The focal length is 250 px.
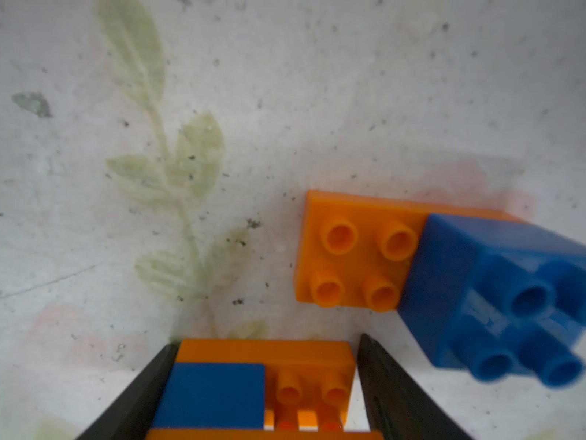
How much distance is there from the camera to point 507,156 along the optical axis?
0.259 feet

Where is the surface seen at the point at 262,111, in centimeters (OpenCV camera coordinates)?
(-0.9, -2.8, 6.7)

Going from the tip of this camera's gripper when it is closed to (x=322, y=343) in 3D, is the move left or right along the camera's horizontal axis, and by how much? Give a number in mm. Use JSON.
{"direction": "right", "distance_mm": 20}

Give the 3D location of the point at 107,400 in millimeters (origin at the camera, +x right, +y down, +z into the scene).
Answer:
(-80, 72, 99)

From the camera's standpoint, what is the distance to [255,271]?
8.4 centimetres

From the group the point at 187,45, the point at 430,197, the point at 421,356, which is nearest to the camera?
the point at 187,45

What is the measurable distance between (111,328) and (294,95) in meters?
0.10

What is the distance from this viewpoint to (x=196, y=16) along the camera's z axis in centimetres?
5.8

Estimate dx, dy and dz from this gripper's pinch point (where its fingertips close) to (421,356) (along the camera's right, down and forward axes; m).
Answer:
(0.060, 0.001, 0.009)

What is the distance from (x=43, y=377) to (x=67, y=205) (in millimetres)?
75

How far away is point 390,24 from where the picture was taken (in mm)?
64

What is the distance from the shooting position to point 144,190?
71mm

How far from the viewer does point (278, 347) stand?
92 mm

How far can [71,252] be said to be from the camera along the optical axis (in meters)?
0.07

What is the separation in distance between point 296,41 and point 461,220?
0.06 meters

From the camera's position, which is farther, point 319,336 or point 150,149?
point 319,336

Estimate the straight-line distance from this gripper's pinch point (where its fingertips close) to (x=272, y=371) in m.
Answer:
0.009

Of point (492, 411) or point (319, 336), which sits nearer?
point (319, 336)

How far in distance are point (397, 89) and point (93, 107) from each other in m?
0.08

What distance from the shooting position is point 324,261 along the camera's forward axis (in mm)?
73

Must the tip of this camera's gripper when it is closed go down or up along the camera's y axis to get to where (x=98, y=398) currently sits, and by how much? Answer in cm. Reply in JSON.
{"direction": "down", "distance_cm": 2.2}

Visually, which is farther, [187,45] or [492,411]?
[492,411]

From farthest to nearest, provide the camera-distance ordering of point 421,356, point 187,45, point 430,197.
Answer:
1. point 421,356
2. point 430,197
3. point 187,45

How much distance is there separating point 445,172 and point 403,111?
0.02 metres

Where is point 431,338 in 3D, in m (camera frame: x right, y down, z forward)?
(0.035, 0.028, 0.067)

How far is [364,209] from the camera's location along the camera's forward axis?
0.227ft
